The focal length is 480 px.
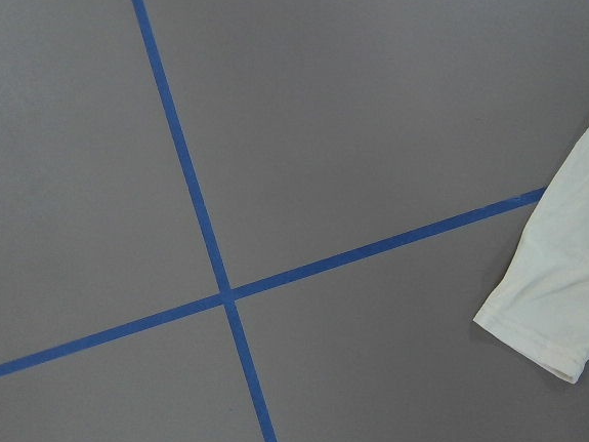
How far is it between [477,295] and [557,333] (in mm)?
71

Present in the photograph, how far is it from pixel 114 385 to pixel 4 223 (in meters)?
0.18

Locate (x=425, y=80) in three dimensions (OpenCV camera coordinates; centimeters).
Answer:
(11.6, -12.5, 42.0)

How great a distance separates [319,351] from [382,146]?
0.610 feet

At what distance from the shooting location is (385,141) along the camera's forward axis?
0.42 meters

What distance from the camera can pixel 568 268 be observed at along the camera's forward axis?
1.299ft

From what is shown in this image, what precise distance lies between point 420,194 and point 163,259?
9.14 inches

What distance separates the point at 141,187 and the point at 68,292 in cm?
11.3

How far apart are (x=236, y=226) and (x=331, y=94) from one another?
144 mm

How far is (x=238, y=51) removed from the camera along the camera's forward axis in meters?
0.43

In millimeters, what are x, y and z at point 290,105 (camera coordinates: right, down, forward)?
(-4, -104, 426)

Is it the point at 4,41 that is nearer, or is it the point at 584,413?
the point at 584,413

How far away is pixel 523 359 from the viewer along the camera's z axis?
15.58 inches

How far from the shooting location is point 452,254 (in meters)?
0.41

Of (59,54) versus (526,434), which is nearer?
(526,434)

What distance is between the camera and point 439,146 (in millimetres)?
415

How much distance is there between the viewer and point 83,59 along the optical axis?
0.44 m

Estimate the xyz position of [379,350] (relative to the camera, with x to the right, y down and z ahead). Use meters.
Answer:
(0.072, 0.110, 0.404)

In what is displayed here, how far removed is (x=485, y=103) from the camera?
41.5cm

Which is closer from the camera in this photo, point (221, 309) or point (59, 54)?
point (221, 309)

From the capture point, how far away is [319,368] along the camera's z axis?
40.6 centimetres
